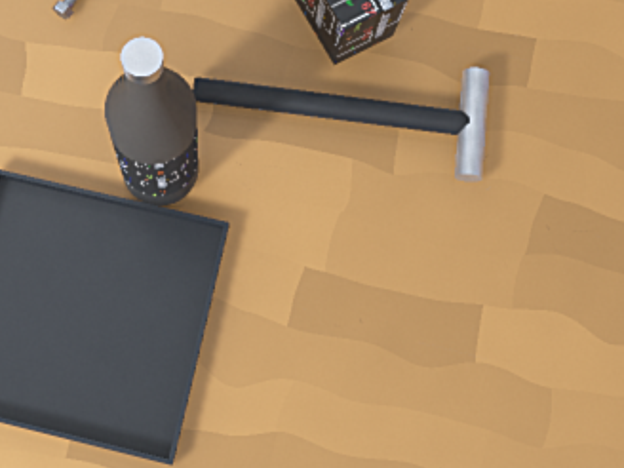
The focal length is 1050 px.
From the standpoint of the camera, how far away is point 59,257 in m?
1.001

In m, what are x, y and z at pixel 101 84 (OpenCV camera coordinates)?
(-0.213, -0.151, 1.045)

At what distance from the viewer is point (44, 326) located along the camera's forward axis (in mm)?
987

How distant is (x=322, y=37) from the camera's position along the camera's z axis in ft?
3.476

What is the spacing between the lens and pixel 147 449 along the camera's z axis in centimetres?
97.3

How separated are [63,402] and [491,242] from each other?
1.433 ft

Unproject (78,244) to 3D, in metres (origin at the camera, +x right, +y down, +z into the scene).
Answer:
(-0.226, 0.011, 1.006)

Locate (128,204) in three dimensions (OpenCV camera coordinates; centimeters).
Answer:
(-17.8, -2.8, 100.6)

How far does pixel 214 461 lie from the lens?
980 millimetres

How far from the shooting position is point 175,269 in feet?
3.314

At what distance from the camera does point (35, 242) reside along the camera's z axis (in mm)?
1002

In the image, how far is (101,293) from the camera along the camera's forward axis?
3.275 feet

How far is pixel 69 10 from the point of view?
104.2 centimetres

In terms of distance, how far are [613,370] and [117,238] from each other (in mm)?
485
